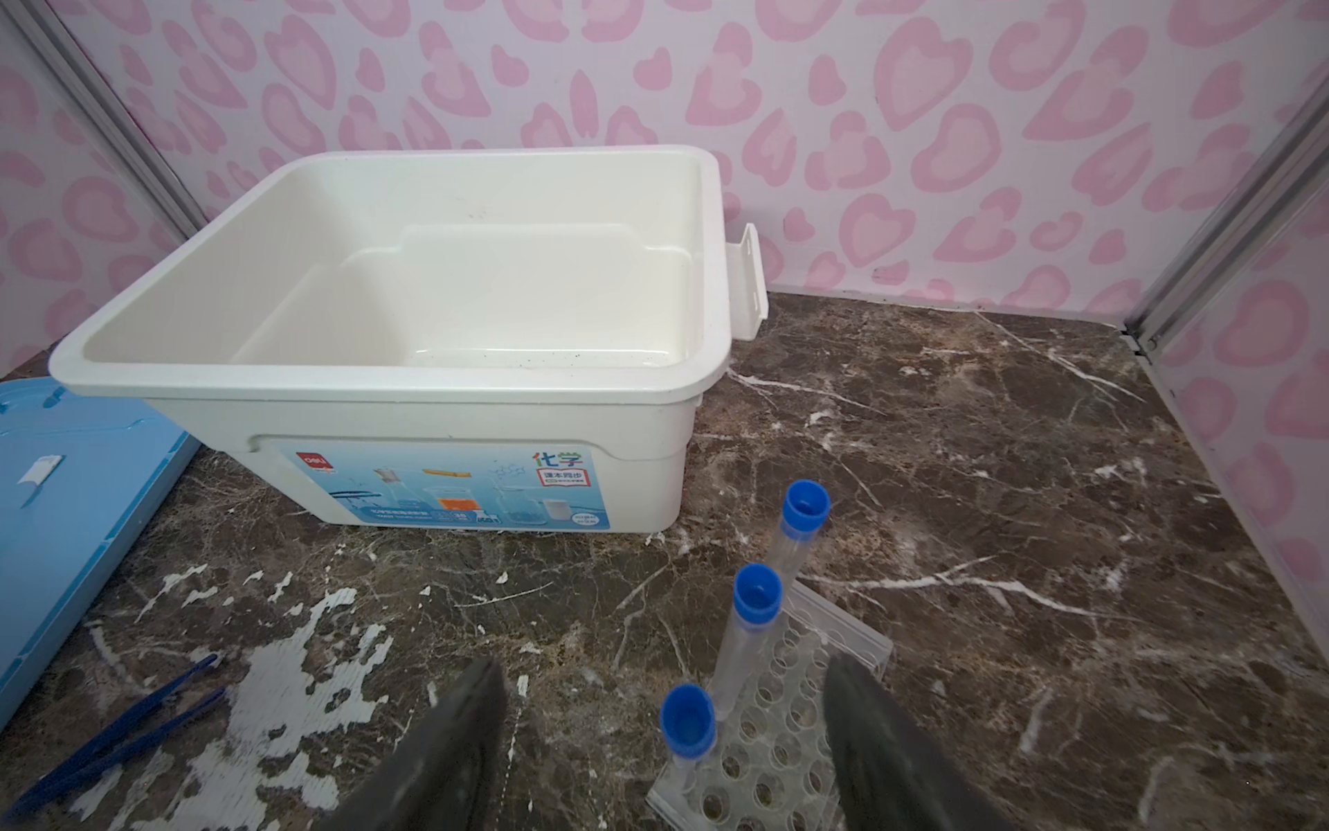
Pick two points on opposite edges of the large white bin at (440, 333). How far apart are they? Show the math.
Physical size ≈ 25.9 cm
Edges: (408, 152), (408, 525)
Size in pixels = 525 - 152 = 373 px
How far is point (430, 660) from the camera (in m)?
0.29
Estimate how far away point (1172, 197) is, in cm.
41.8
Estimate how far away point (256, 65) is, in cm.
50.1
